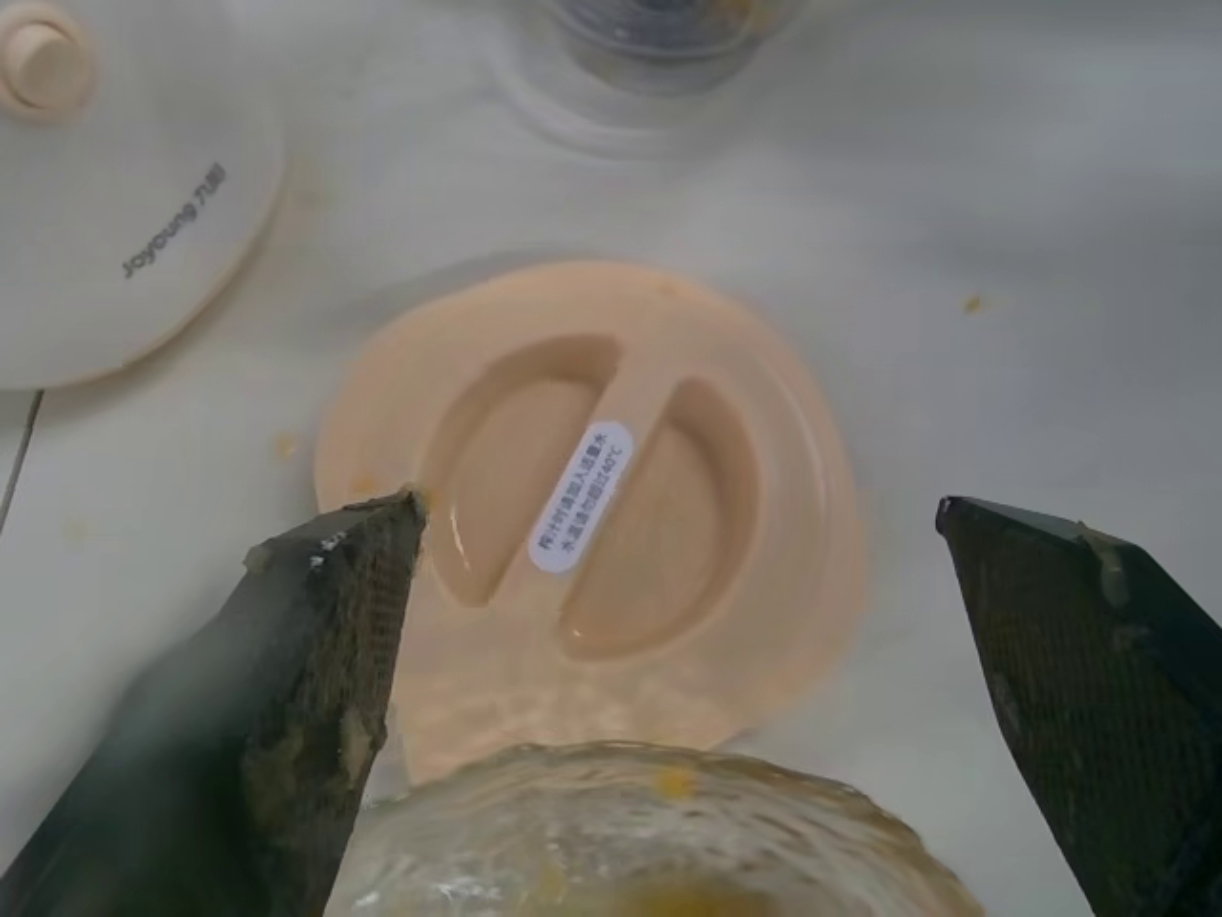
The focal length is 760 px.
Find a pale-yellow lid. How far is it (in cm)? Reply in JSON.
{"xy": [594, 503], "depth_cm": 18.0}
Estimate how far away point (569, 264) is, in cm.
20.8
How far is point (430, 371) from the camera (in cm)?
19.8
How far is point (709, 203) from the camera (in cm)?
22.8
